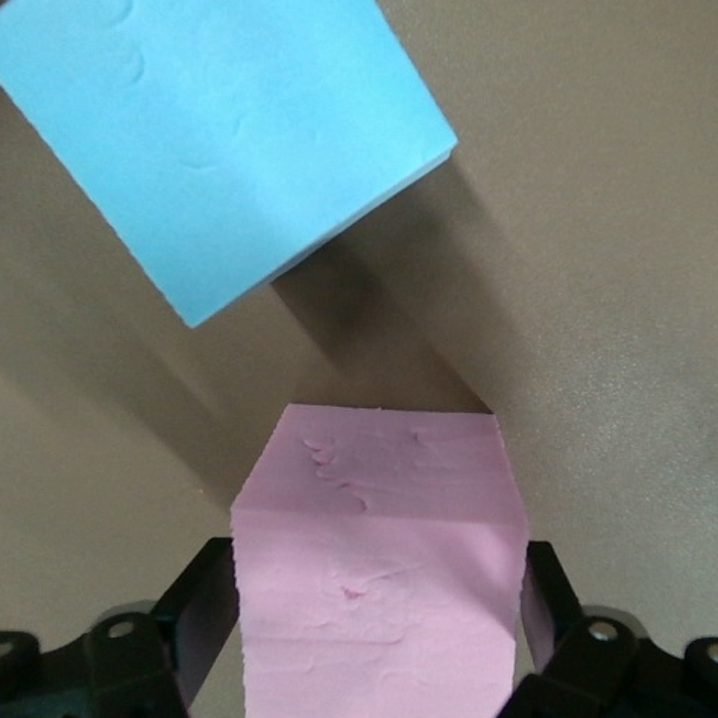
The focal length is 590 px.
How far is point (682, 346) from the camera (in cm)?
17.1
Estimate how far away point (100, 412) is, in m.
0.180
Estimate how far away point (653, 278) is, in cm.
16.6
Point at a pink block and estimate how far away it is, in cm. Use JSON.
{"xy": [383, 532], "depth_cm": 12.3}
